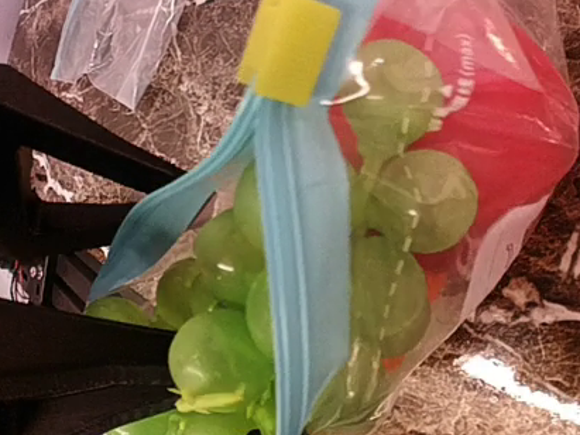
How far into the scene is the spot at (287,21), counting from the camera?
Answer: About 5.9 cm.
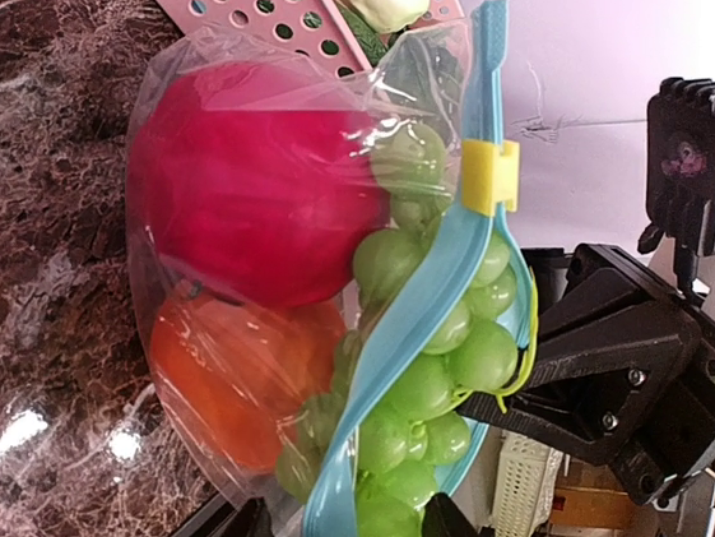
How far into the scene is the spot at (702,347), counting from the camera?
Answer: About 12.3 cm.
